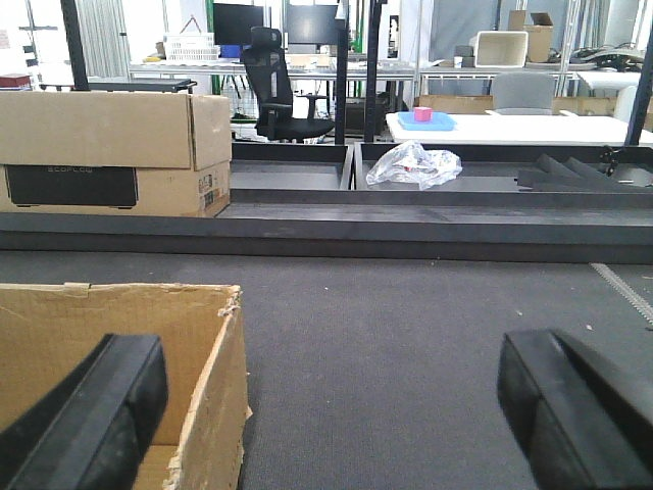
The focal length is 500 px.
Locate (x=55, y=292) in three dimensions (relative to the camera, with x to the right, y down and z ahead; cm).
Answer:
(-24.7, 5.7, 46.5)

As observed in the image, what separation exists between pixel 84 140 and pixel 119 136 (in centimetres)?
6.3

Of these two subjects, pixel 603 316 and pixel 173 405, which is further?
pixel 603 316

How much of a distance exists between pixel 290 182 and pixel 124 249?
637mm

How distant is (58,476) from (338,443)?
1.692 feet

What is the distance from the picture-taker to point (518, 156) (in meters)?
1.855

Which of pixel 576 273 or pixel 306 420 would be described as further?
pixel 576 273

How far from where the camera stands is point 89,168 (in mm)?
919

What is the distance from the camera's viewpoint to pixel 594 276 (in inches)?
34.99

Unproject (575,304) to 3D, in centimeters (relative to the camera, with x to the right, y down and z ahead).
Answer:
(38.9, 11.7, 80.0)

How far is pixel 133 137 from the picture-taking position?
2.944 feet

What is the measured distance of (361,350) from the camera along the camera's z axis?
690mm

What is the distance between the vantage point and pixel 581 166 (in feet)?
5.682

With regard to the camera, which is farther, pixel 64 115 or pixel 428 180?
pixel 428 180

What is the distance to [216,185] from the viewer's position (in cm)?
103.7

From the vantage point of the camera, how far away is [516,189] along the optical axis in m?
1.479

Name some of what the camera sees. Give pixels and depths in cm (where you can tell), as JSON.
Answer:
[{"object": "white table", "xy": [531, 127], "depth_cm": 224.4}, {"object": "office chair", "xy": [277, 86]}, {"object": "crumpled plastic bag", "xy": [413, 164], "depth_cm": 159.8}, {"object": "low dark ledge", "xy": [408, 218]}]

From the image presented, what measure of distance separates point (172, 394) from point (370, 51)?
5.898 feet
